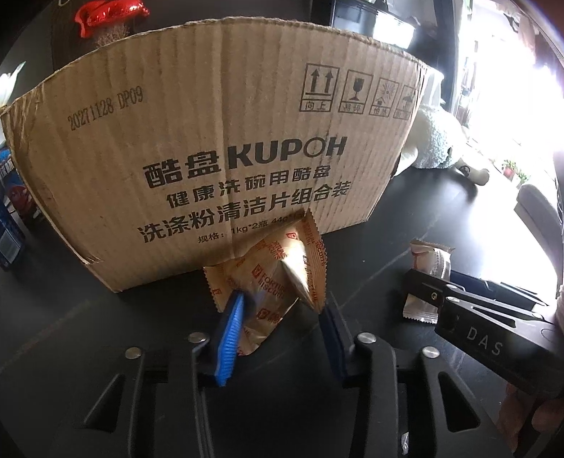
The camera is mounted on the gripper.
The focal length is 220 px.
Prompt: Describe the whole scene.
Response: A cardboard box printed with Chinese characters stands on a dark tabletop, with a shiny gold packet in front of it near the gripper's fingers. Another small packet lies to the right beside a black device, and bright light comes in from the upper right. Various items, including something red and a pale plush-looking object, are partly visible behind the box.

Prompt: From this vantage point, how far off is the brown cardboard box at (226, 147) (cm)?
Response: approx. 9.0 cm

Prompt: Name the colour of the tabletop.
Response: The tabletop is black.

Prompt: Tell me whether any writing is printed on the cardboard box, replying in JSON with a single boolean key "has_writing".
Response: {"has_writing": true}

Prompt: how far away is the surface at (453, 152) from the camera in this shot
Answer in cm.
Response: approx. 28.5 cm

